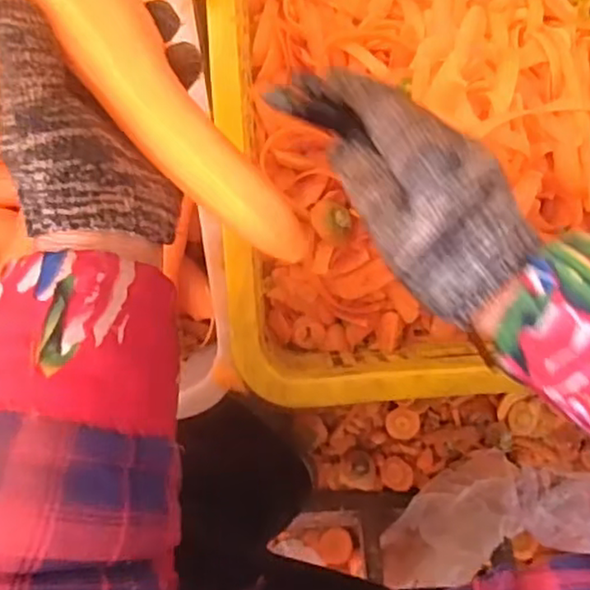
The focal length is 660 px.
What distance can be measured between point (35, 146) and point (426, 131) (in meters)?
0.164

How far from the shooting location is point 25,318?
0.274 m

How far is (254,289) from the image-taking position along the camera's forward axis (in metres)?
0.442

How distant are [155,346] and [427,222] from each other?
131mm

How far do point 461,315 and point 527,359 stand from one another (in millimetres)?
33

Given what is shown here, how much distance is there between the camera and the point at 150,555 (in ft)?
0.920

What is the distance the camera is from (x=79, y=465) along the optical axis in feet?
0.856

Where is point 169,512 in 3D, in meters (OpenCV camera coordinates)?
(-0.053, 0.092, 0.296)

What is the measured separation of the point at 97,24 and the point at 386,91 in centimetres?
13.0

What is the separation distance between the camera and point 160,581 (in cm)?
28.7

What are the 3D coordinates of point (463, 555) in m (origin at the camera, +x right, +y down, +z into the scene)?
(0.172, 0.260, 0.676)

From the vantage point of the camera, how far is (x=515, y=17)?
55.1 centimetres

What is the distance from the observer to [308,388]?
0.441 meters

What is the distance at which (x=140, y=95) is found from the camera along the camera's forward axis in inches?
11.39

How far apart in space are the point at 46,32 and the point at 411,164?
0.164m

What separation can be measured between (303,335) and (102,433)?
11.45 inches

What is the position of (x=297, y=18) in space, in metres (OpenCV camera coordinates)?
(0.003, -0.231, 0.526)

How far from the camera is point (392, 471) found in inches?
29.05
